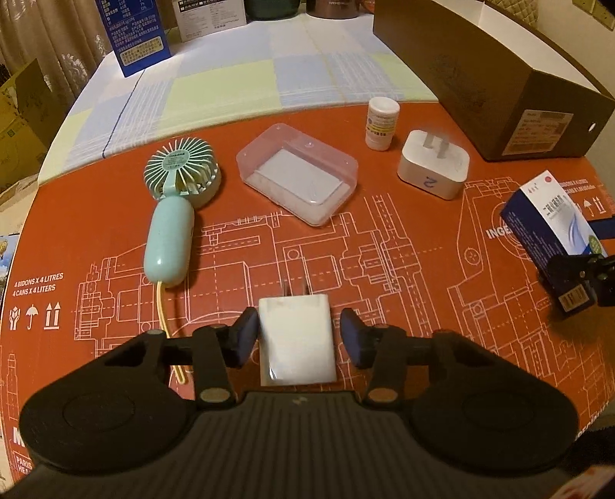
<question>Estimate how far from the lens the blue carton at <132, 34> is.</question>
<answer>Approx. 31 cm</answer>
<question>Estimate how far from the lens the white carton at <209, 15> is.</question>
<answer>Approx. 39 cm</answer>
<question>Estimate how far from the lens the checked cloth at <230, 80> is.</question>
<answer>Approx. 32 cm</answer>
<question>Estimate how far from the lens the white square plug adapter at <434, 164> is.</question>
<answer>Approx. 21 cm</answer>
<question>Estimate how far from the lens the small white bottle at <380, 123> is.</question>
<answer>Approx. 22 cm</answer>
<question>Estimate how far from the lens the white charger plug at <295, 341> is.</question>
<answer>Approx. 14 cm</answer>
